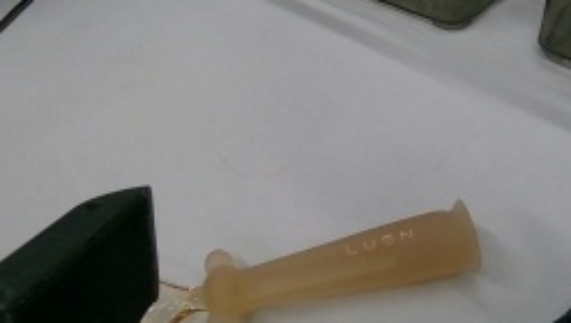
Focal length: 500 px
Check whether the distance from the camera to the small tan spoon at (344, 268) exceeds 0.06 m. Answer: Yes.
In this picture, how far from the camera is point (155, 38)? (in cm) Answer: 26.9
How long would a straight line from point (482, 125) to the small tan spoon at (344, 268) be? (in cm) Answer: 8.1
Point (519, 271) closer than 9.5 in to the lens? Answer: Yes.
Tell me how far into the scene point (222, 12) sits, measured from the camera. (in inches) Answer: 10.7
